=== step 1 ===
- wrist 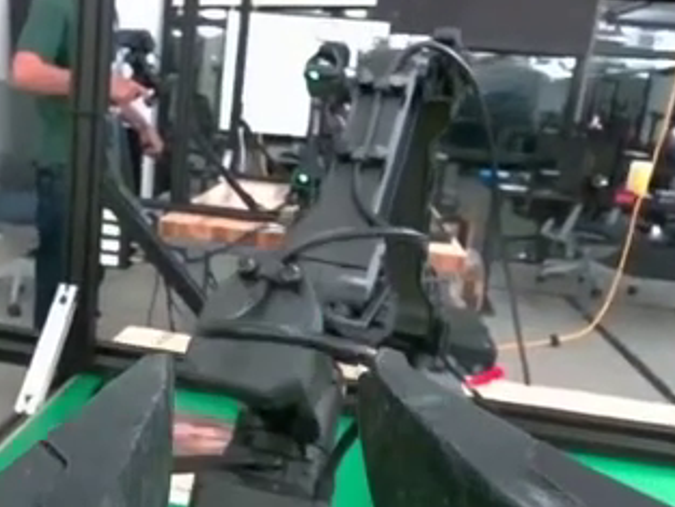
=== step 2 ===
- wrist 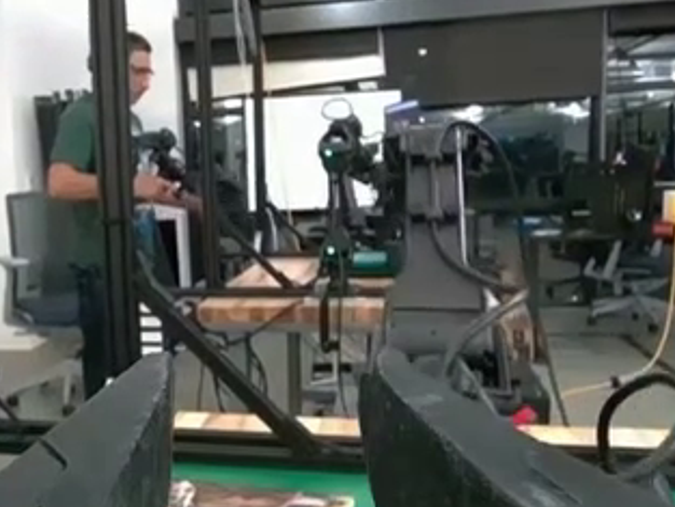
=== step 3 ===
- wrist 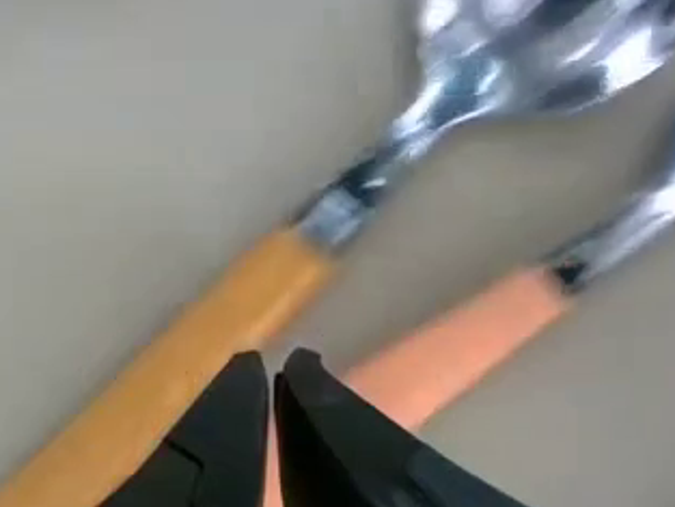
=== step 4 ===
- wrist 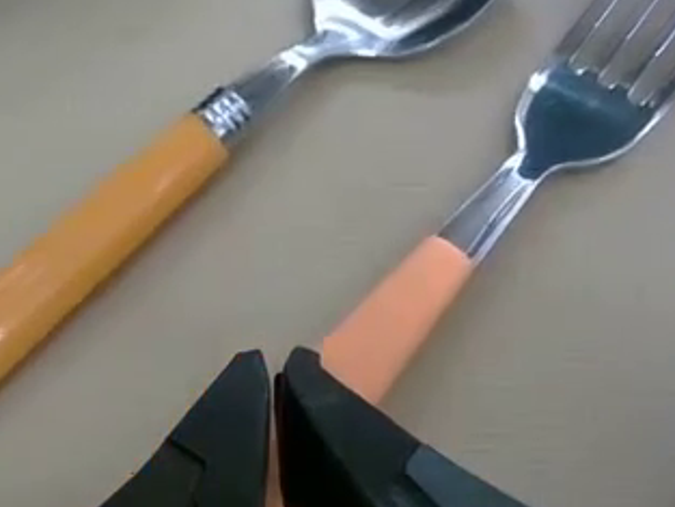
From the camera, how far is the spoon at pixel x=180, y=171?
Roughly 14.6 centimetres
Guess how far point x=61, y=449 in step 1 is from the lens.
Roughly 6.9 centimetres
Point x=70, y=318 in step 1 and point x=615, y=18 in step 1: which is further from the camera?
Point x=615, y=18 in step 1
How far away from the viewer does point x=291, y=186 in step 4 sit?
Roughly 15.5 centimetres
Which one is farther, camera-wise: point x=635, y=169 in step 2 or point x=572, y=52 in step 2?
Point x=572, y=52 in step 2
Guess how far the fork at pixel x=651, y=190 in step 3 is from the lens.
Roughly 14.3 centimetres
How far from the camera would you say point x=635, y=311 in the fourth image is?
Roughly 14.3 centimetres
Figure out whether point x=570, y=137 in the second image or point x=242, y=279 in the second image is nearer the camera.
Point x=242, y=279 in the second image
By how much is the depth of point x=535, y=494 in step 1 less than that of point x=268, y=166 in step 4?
8.9 centimetres
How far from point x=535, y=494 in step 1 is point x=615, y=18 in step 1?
Roughly 442.2 centimetres
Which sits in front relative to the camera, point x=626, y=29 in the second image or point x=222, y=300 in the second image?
Point x=222, y=300 in the second image
